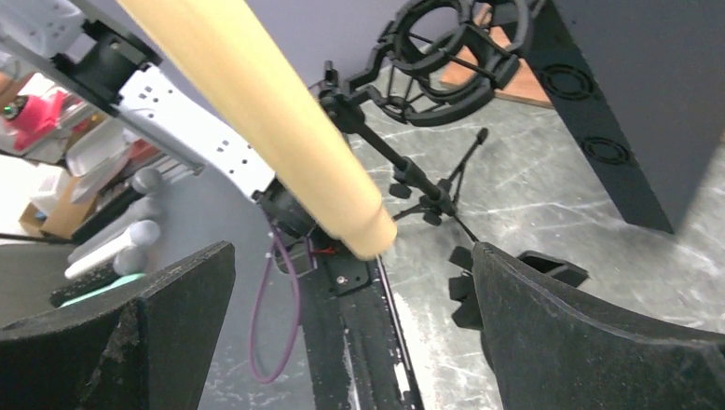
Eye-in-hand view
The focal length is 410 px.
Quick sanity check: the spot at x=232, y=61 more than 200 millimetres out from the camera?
No.
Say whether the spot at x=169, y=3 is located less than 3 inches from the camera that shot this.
No.
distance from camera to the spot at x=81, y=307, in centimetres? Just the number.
8.9
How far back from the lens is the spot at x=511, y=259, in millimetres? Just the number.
121
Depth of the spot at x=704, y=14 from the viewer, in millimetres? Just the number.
323
